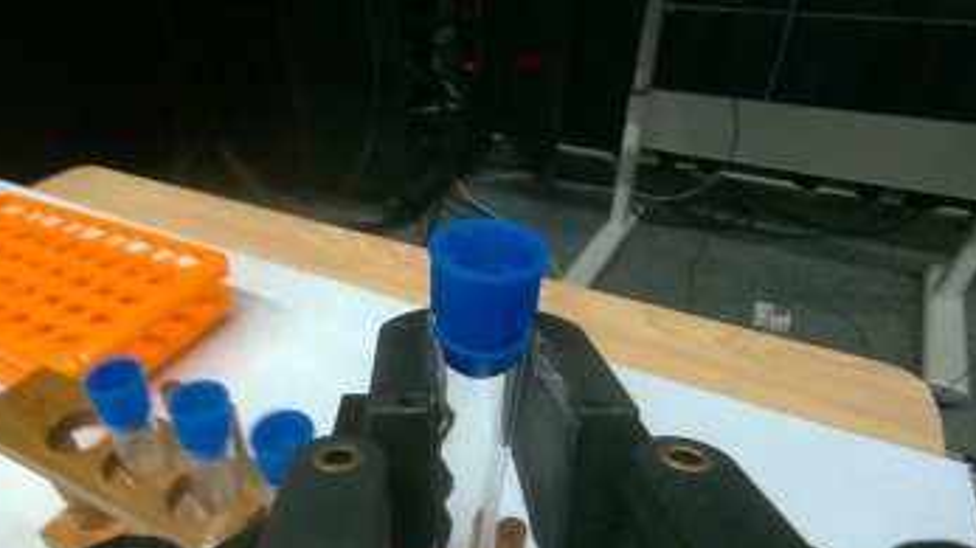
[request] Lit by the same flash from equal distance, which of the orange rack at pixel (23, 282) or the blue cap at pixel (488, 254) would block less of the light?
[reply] the blue cap
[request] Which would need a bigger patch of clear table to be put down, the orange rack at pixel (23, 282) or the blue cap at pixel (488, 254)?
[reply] the orange rack
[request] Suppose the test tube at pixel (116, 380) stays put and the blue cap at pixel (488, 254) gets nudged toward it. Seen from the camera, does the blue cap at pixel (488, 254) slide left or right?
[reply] left
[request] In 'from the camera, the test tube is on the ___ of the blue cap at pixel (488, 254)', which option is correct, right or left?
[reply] left
